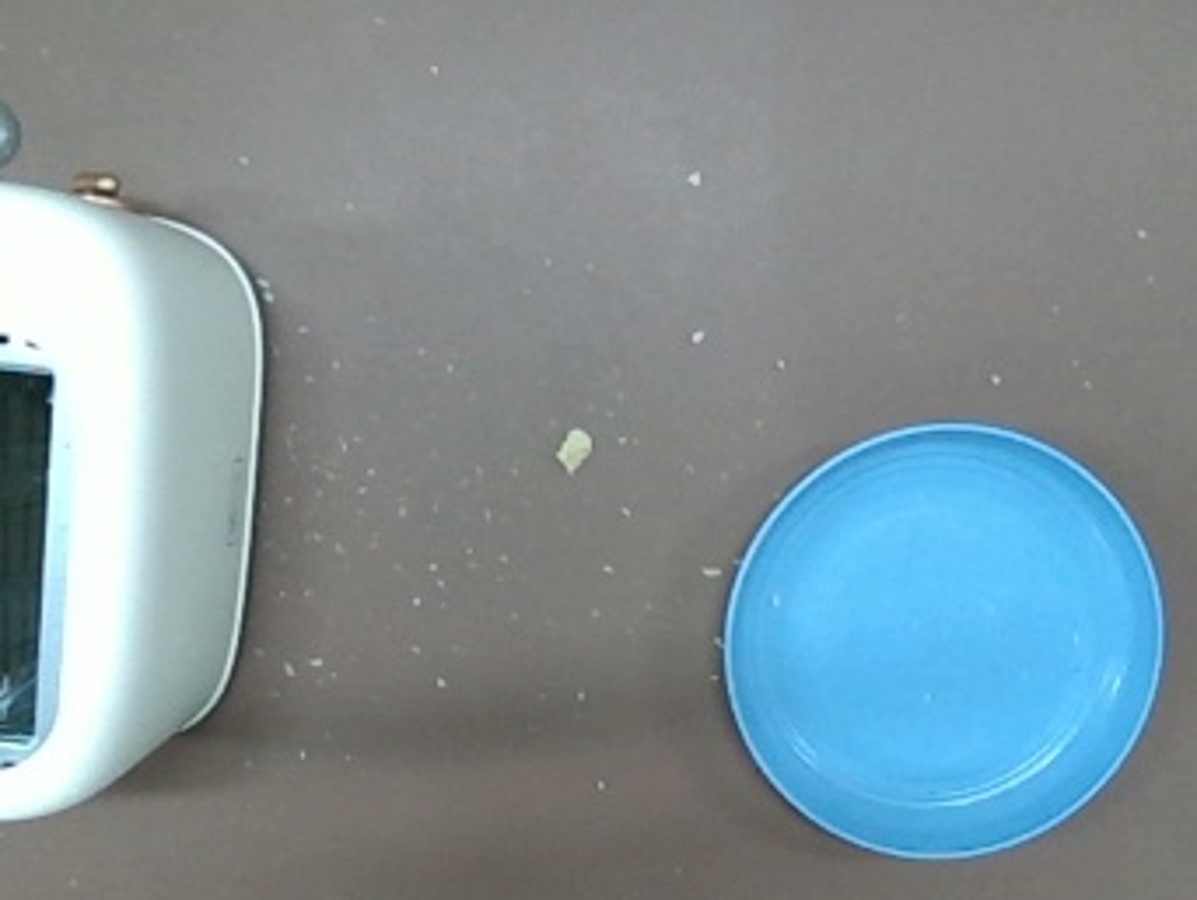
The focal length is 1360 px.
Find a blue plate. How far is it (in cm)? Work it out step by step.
Position in the image: (950, 604)
Edges: (726, 640), (1160, 640)
Size in pixels = 1160 - 726 = 434 px
True size ~ 19.4 cm
Depth = focal length * true size / size in pixels = 1360 * 19.4 / 434 = 60.8 cm
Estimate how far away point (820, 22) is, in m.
0.59
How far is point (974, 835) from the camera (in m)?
0.61
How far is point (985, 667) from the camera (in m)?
0.62
